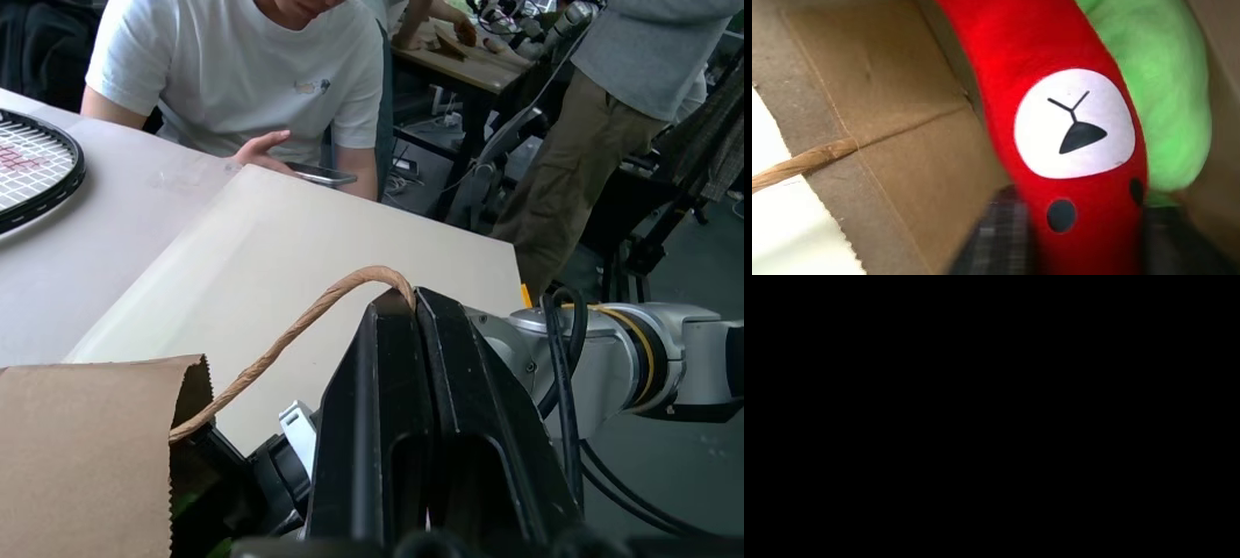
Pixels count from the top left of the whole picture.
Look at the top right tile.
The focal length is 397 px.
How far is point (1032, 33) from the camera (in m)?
0.087
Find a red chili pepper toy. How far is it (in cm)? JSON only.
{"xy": [1068, 162], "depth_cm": 7.8}
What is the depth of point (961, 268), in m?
0.068
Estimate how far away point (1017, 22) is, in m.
0.088
